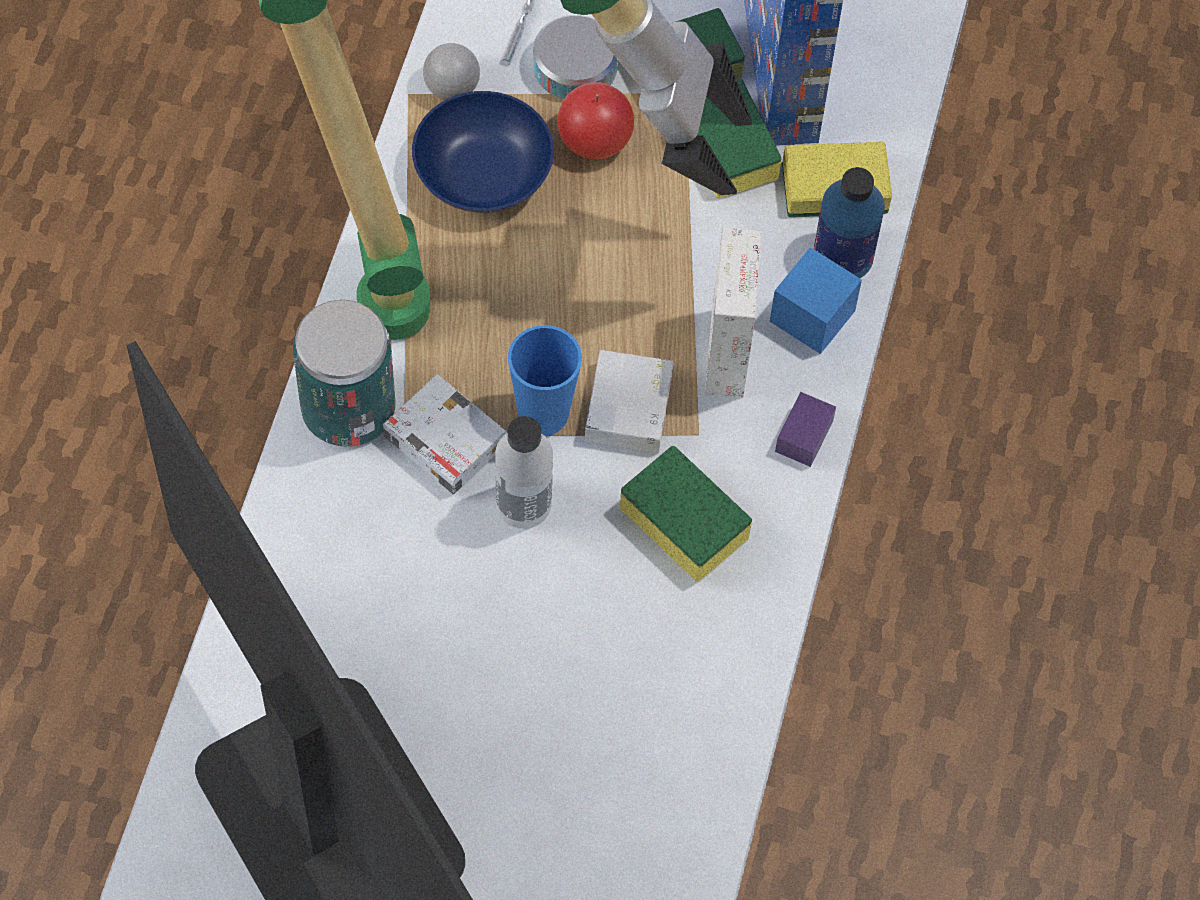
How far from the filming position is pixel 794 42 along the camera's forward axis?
273.5 cm

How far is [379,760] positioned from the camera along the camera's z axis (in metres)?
2.132

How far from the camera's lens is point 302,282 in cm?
355.7

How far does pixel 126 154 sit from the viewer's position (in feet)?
11.922

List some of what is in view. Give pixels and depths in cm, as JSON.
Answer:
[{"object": "cup", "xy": [545, 375], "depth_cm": 272.8}]

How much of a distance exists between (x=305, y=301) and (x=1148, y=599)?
3.505 ft

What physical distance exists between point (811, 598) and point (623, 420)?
0.792ft

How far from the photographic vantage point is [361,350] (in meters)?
2.621

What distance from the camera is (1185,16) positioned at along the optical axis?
377.5cm

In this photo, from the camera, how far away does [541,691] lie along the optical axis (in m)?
2.619

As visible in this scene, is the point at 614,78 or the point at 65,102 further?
the point at 65,102

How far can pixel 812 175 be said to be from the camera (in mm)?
2839

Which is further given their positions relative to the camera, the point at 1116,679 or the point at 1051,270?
the point at 1051,270

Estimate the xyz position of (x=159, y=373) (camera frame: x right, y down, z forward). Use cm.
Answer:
(-52.8, -9.2, 349.4)

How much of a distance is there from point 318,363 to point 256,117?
1119mm

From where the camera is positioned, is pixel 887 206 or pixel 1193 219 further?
pixel 1193 219

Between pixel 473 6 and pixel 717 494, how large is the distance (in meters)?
0.616

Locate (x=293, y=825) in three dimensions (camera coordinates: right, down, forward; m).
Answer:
(-0.267, 0.328, 2.545)
